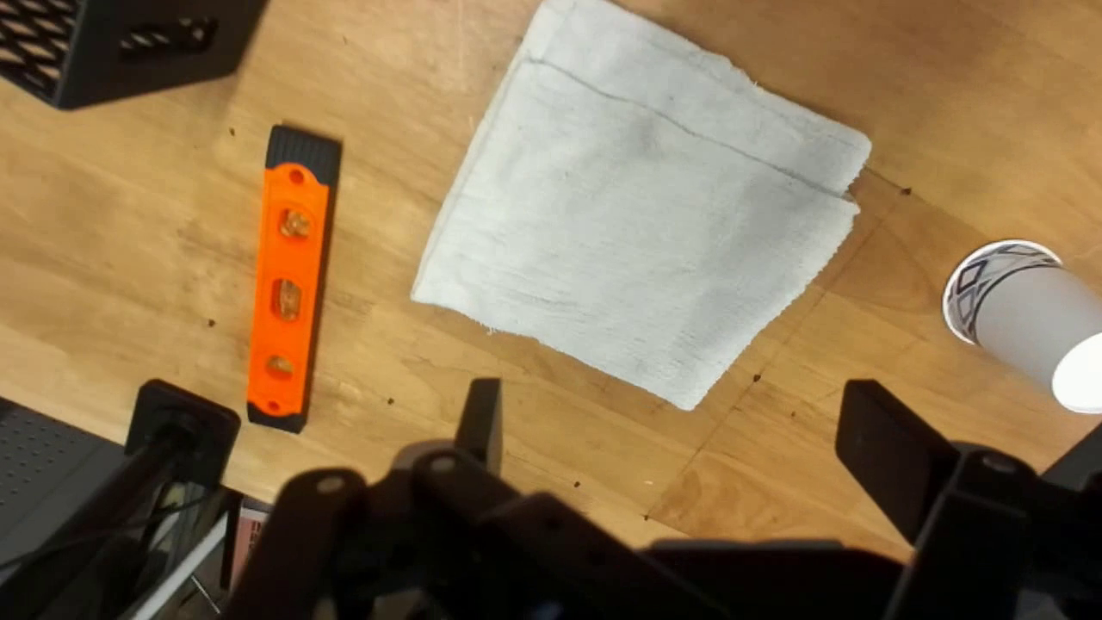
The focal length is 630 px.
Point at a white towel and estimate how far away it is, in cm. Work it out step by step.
Location: (644, 220)
Opposite edges: (475, 134), (804, 287)
Apparent span = √((804 − 475)² + (287 − 134)²) = 363 px
Physical span ≈ 22.8 cm
Depth = focal length × physical span / apparent span = 630 × 22.8 / 363 = 39.6 cm
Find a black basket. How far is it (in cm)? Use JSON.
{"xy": [89, 50], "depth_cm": 25.1}
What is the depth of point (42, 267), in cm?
44.5
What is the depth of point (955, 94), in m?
0.356
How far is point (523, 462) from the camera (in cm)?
49.5
